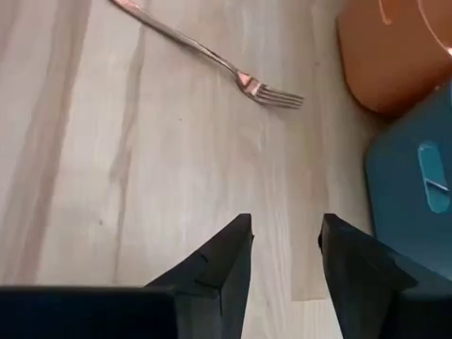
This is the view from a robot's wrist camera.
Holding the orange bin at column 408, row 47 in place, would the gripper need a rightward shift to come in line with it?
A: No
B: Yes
B

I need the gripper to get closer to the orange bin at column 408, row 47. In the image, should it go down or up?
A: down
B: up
B

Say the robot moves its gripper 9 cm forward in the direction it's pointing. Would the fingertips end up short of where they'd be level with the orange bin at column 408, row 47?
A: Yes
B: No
A

